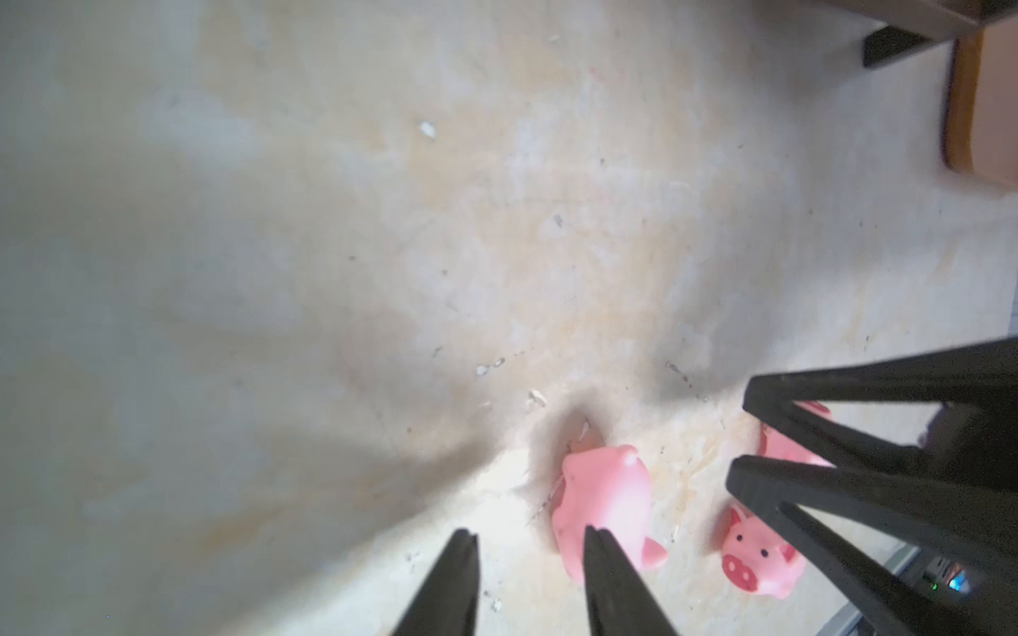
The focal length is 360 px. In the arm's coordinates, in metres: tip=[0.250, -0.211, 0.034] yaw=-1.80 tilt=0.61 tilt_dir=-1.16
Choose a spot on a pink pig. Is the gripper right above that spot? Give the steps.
Pink pig: at (600, 496)
Going straight down, the gripper lands at: (484, 492)
Error right in the picture: about 0.028 m
Error up in the picture: about 0.001 m
Picture right, in the arm's axes = (cos(yaw), sin(yaw)) = (cos(-1.80), sin(-1.80)) = (-0.227, -0.974)
Picture up, in the arm's axes = (-sin(yaw), cos(yaw)) = (0.974, -0.227)
Move = error right * picture right + error up * picture up = 0.028 * (-0.227, -0.974) + 0.001 * (0.974, -0.227) = (-0.005, -0.027) m
New position = tip + move = (0.250, -0.211) + (-0.005, -0.027) = (0.245, -0.238) m
Length of the move = sqrt((-0.005)^2 + (-0.027)^2) = 0.027 m
Lined up (within 0.02 m)? 0.027 >= 0.02, so no
